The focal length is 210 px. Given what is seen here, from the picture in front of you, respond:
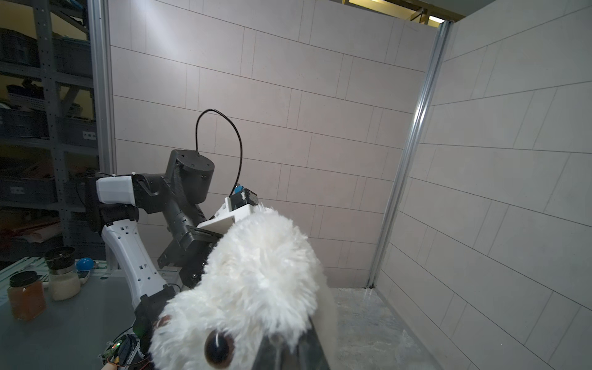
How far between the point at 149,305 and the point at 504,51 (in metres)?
1.024

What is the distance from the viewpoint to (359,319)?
2.323 ft

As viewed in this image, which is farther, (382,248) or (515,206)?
(382,248)

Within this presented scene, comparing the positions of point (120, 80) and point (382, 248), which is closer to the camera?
point (120, 80)

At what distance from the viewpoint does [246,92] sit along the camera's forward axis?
69.6 cm

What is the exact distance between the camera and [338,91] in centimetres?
73.9

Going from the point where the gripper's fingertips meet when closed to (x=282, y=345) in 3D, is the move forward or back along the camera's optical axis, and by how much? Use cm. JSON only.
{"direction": "back", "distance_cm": 2.5}

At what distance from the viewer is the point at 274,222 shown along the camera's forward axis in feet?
0.388

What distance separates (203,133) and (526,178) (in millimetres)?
873

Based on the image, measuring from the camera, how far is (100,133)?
0.632 m

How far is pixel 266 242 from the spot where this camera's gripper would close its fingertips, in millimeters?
33

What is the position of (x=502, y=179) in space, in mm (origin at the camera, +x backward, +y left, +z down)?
(-515, -539, -47)

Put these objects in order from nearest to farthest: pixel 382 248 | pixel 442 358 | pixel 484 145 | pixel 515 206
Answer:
pixel 515 206 → pixel 484 145 → pixel 442 358 → pixel 382 248

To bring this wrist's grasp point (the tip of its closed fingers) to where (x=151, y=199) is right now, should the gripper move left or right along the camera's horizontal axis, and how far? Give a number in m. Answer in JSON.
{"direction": "left", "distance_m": 0.217}

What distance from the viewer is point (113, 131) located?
65.2cm

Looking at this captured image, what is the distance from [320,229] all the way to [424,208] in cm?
37.7

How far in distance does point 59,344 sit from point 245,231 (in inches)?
26.97

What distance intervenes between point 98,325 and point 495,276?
1.008 meters

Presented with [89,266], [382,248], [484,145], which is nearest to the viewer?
[484,145]

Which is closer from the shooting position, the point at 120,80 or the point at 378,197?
the point at 120,80

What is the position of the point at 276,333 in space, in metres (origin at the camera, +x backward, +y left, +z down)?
(-0.074, 0.003, 0.045)

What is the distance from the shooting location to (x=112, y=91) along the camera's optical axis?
62.9 cm

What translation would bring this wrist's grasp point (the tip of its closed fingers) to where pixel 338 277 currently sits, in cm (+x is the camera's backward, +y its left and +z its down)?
(-82.7, -23.5, 27.4)

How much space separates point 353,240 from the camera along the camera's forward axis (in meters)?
0.888

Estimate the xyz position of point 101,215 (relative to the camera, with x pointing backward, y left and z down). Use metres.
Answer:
(-0.452, 0.400, 0.032)

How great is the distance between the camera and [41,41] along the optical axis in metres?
1.392

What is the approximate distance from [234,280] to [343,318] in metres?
0.728
